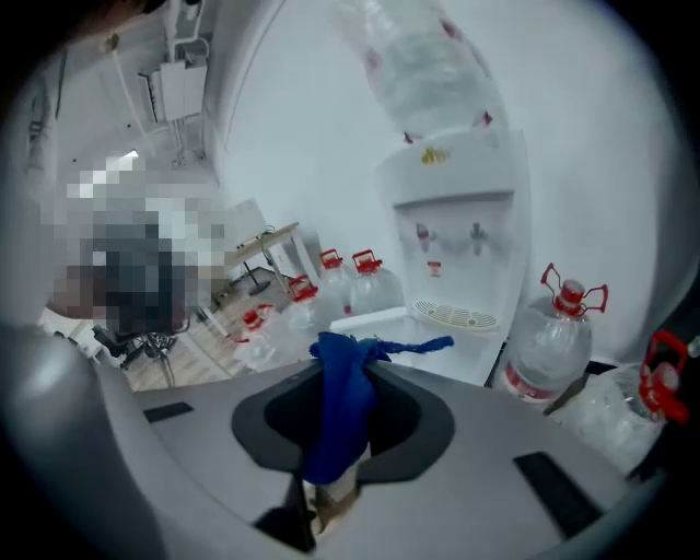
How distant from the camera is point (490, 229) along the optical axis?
0.259 meters

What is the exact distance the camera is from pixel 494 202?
224 mm

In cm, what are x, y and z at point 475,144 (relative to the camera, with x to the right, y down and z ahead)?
(20.3, -21.8, 18.7)

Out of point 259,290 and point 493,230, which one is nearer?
point 493,230

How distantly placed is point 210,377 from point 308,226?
1.524 meters

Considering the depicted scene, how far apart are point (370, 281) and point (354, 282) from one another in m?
0.087

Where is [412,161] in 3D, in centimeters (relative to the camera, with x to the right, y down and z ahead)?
(12.2, -23.0, 27.4)

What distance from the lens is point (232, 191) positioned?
2136 mm

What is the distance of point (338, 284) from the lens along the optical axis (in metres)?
0.829

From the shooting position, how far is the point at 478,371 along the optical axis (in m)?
0.484

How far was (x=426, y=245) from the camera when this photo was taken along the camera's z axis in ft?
1.255

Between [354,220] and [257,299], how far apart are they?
6.364ft

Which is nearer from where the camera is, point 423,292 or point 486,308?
point 486,308

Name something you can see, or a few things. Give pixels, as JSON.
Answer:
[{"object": "blue cloth", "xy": [341, 410]}]

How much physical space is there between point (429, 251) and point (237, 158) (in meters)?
2.298

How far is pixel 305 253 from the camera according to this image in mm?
1128

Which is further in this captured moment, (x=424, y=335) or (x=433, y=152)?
(x=424, y=335)

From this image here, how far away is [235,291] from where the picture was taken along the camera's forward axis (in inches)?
109.80
